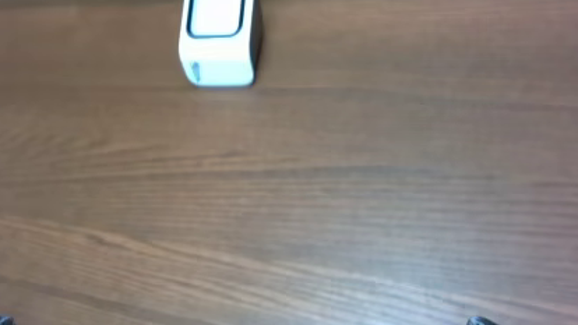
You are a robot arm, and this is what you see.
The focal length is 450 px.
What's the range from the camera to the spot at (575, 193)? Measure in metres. Depth: 0.444 m.
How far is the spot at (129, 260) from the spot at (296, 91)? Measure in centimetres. That's roughly 27.7 cm.
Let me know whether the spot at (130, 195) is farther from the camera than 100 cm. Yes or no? No.
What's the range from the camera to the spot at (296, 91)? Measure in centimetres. The spot at (296, 91) sits about 55.6 cm away.
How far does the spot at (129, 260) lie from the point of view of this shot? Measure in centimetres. Around 47.5 cm.
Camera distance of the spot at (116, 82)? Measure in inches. That's 24.2 in.
